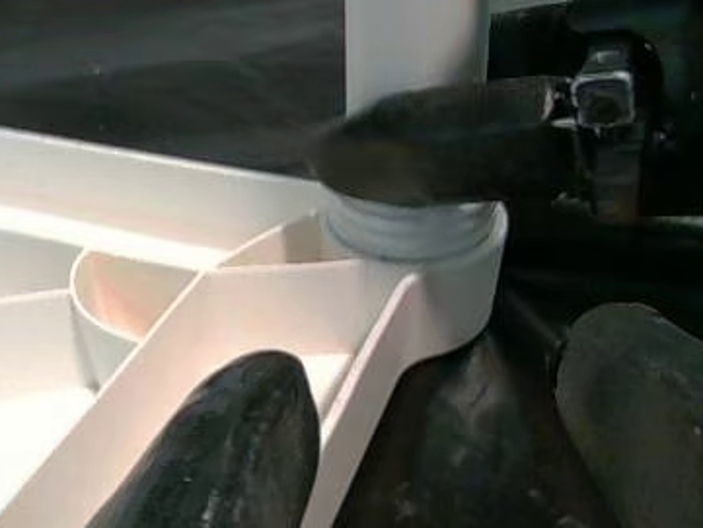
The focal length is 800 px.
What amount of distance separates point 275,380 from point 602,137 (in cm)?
9.4

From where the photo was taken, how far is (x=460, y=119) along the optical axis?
0.17m

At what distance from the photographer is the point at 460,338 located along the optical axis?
21.4cm

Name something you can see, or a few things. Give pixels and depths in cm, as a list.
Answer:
- corner socket (458,291): 20.5 cm

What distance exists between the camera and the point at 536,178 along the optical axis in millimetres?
164

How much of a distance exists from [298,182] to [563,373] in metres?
0.12

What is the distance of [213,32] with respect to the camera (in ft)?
1.34

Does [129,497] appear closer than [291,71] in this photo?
Yes

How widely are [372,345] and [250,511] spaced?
10.8 centimetres

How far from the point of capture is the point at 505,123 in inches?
6.32

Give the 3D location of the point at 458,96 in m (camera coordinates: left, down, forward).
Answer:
(-0.023, -0.036, 0.170)

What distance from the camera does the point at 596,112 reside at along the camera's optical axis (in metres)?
0.15

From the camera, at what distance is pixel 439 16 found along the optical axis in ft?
0.57

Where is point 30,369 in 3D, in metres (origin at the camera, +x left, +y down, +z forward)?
(0.081, 0.027, 0.202)

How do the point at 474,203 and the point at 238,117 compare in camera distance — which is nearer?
the point at 474,203

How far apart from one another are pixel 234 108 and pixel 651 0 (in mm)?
213

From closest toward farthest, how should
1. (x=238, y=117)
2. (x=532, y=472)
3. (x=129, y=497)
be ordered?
(x=129, y=497), (x=532, y=472), (x=238, y=117)

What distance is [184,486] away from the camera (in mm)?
67
